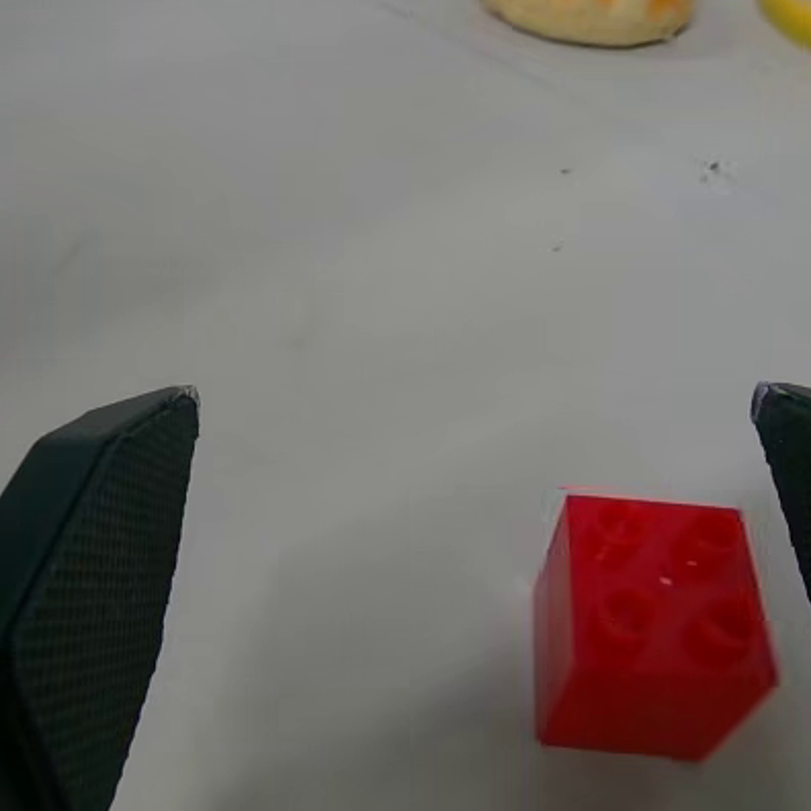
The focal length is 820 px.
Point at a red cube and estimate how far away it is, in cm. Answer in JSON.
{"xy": [652, 627], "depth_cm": 11.9}
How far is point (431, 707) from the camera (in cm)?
13.8
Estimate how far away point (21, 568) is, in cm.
6.1
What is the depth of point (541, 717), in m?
0.134
